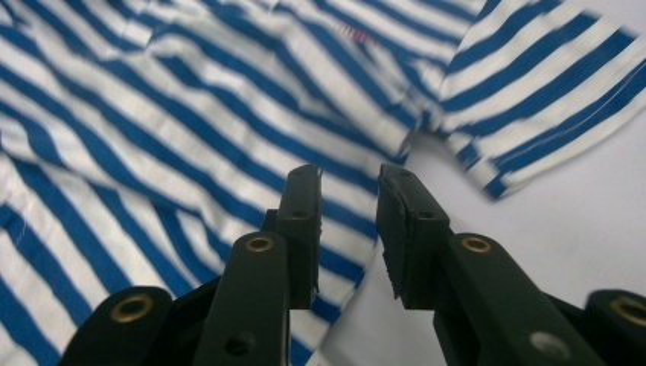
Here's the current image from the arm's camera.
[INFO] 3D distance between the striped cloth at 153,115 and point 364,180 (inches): 4.3
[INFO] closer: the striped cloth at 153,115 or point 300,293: point 300,293
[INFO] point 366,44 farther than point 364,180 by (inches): 1.1
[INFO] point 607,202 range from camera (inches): 5.2
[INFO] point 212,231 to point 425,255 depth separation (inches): 2.7
